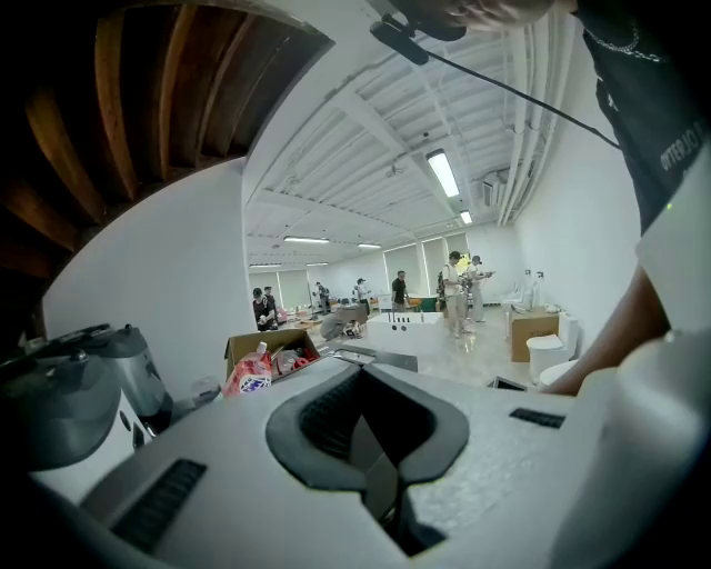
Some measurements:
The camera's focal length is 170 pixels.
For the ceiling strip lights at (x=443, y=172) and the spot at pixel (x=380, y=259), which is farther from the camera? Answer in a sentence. The more distant is the spot at pixel (x=380, y=259).
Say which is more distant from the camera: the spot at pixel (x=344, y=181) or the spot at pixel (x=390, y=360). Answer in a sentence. The spot at pixel (x=344, y=181) sits farther back.
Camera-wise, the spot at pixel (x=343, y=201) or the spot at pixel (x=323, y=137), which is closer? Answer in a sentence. The spot at pixel (x=323, y=137) is nearer the lens.
